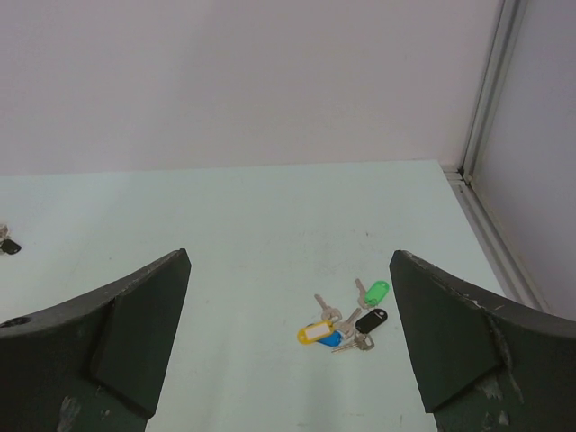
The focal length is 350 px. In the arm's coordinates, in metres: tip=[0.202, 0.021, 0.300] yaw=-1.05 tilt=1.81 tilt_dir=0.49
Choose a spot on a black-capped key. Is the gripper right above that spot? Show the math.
Black-capped key: at (374, 317)
Spot straight below the gripper: below the image
Error right in the image ≈ 0.081 m
Error up in the image ≈ 0.179 m
Image right, in the arm's axes = (cos(yaw), sin(yaw)) = (cos(-1.05), sin(-1.05)) = (0.498, -0.867)
Image up, in the arm's axes = (-sin(yaw), cos(yaw)) = (0.867, 0.498)
Move = error right × image right + error up × image up = 0.081 × (0.498, -0.867) + 0.179 × (0.867, 0.498) = (0.196, 0.019) m
Goal = tip + move = (0.202, 0.021) + (0.196, 0.019) = (0.398, 0.040) m
Distance to move = √(0.196² + 0.019²) = 0.197 m
Lined up (within 0.02 m)? 0.197 ≥ 0.02, so no
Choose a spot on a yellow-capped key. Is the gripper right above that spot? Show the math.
Yellow-capped key: at (322, 328)
Spot straight below the gripper: below the image
Error right in the image ≈ 0.013 m
Error up in the image ≈ 0.165 m
Image right, in the arm's axes = (cos(yaw), sin(yaw)) = (cos(-1.05), sin(-1.05)) = (0.498, -0.867)
Image up, in the arm's axes = (-sin(yaw), cos(yaw)) = (0.867, 0.498)
Move = error right × image right + error up × image up = 0.013 × (0.498, -0.867) + 0.165 × (0.867, 0.498) = (0.150, 0.071) m
Goal = tip + move = (0.202, 0.021) + (0.150, 0.071) = (0.352, 0.092) m
Distance to move = √(0.150² + 0.071²) = 0.166 m
Lined up (within 0.02 m)? 0.166 ≥ 0.02, so no
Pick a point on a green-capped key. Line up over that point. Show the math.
Green-capped key: at (379, 290)
Spot straight below the gripper: below the image
Error right in the image ≈ 0.096 m
Error up in the image ≈ 0.225 m
Image right, in the arm's axes = (cos(yaw), sin(yaw)) = (cos(-1.05), sin(-1.05)) = (0.498, -0.867)
Image up, in the arm's axes = (-sin(yaw), cos(yaw)) = (0.867, 0.498)
Move = error right × image right + error up × image up = 0.096 × (0.498, -0.867) + 0.225 × (0.867, 0.498) = (0.243, 0.029) m
Goal = tip + move = (0.202, 0.021) + (0.243, 0.029) = (0.445, 0.050) m
Distance to move = √(0.243² + 0.029²) = 0.245 m
Lined up before moving (within 0.02 m)? 0.245 ≥ 0.02, so no
